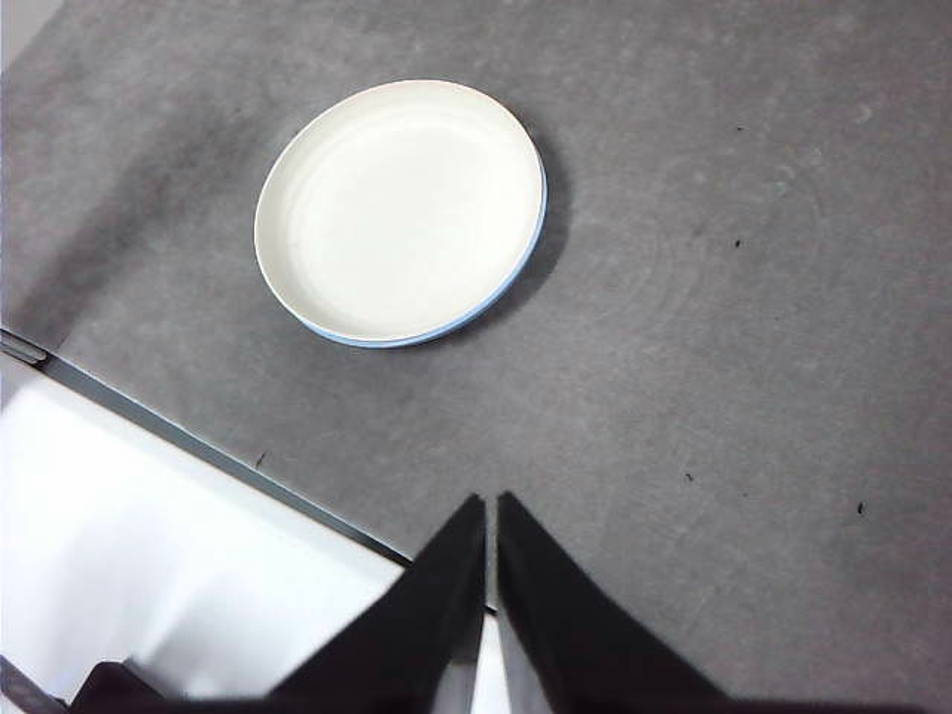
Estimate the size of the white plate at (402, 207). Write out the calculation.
Actual span ≈ 19.9 cm
Edge pixels: (297, 316), (504, 108)
Span in pixels = √((504 − 297)² + (316 − 108)²) = 293 px
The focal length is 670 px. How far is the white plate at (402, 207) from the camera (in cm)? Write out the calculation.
Distance = focal length × actual span ÷ span in pixels = 670 × 19.9 ÷ 293 = 45.5 cm
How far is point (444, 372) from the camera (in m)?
0.427
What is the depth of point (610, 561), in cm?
35.5
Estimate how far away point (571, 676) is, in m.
0.069
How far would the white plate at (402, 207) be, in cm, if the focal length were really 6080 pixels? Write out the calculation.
Distance = focal length × actual span ÷ span in pixels = 6080 × 19.9 ÷ 293 = 412.9 cm
